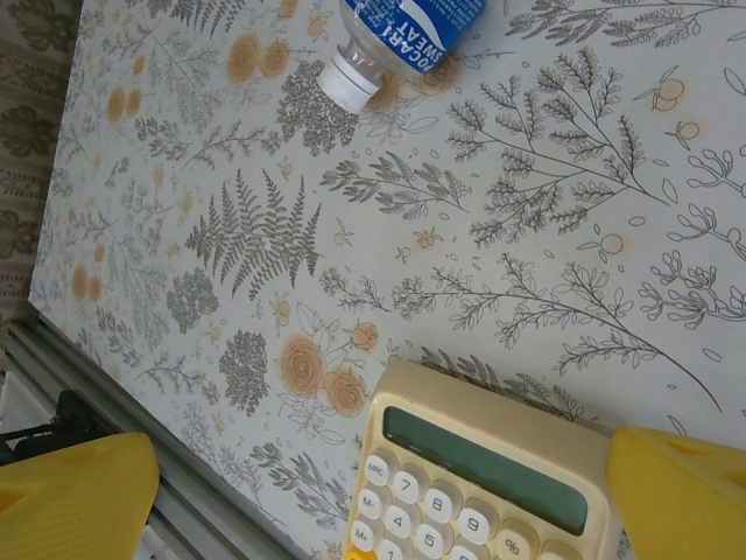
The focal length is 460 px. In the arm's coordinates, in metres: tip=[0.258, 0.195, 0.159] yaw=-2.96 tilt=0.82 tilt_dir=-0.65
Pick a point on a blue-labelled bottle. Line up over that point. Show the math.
Blue-labelled bottle: at (402, 37)
Spot straight below the gripper: (561, 387)
Offset right in the picture ≈ -0.047 m
Offset up in the picture ≈ 0.166 m
Picture right, in the arm's axes = (cos(yaw), sin(yaw)) = (cos(-2.96), sin(-2.96)) = (-0.984, -0.181)
Picture up, in the arm's axes = (-sin(yaw), cos(yaw)) = (0.181, -0.984)
Move = offset right * picture right + offset up * picture up = -0.047 * (-0.984, -0.181) + 0.166 * (0.181, -0.984) = (0.076, -0.155) m
New position = tip + move = (0.258, 0.195) + (0.076, -0.155) = (0.334, 0.040) m
Length of the move = sqrt(0.076^2 + (-0.155)^2) = 0.173 m
Lined up before the move (within 0.02 m)? 0.173 >= 0.02, so no
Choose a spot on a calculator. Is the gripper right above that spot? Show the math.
Calculator: at (474, 475)
Spot straight below the gripper: (561, 387)
Offset right in the picture ≈ -0.037 m
Offset up in the picture ≈ -0.040 m
Picture right, in the arm's axes = (cos(yaw), sin(yaw)) = (cos(-2.96), sin(-2.96)) = (-0.984, -0.181)
Picture up, in the arm's axes = (-sin(yaw), cos(yaw)) = (0.181, -0.984)
Move = offset right * picture right + offset up * picture up = -0.037 * (-0.984, -0.181) + (-0.040) * (0.181, -0.984) = (0.029, 0.046) m
New position = tip + move = (0.258, 0.195) + (0.029, 0.046) = (0.287, 0.241) m
Length of the move = sqrt(0.029^2 + 0.046^2) = 0.054 m
Lined up (within 0.02 m)? 0.054 >= 0.02, so no
